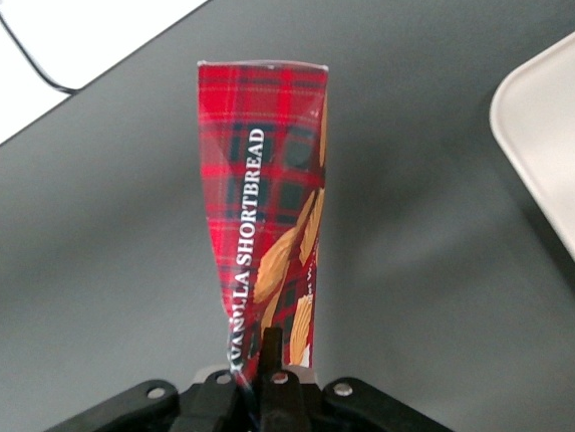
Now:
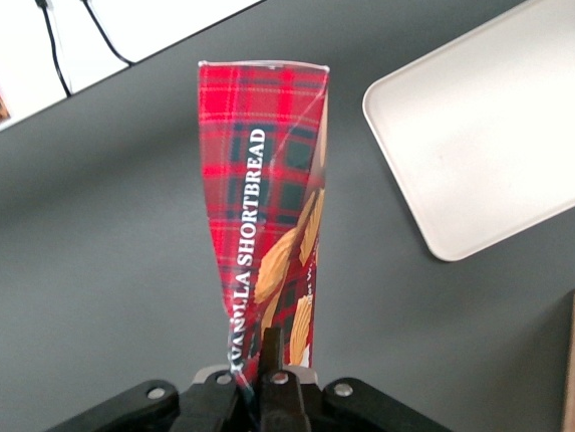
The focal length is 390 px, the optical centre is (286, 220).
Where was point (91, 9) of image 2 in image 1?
[0, 12]
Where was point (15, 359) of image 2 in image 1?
out of view
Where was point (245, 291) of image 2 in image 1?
moved
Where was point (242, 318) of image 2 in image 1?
moved
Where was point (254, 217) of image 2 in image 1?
moved
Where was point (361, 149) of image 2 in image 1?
[492, 202]
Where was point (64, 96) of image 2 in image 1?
out of view
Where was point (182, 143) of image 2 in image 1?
[161, 217]
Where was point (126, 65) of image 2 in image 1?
[66, 96]
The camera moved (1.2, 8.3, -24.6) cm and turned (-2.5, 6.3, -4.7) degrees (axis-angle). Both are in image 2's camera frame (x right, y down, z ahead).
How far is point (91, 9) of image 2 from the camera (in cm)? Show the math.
Match in image 1: (0, 12)
Lens distortion: small
With the camera's turn undone = (0, 12) rotated by (2.5, -6.3, 4.7) degrees = (-60, -59)
Parallax in x = -60 - 91 = -151 px
Pixels from centre = -60 - 286 = -346 px
Depth = (focal length × move right - pixels from centre × move ahead) / parallax = (390 × 1.2 - (-346) × (-24.6)) / (-151) = (468 - 8511.6) / (-151) = -8043.6 / (-151) = 53.3 cm
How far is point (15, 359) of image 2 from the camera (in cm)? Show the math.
Match in image 1: out of view, so can't triangulate
Depth ≈ 60.2 cm
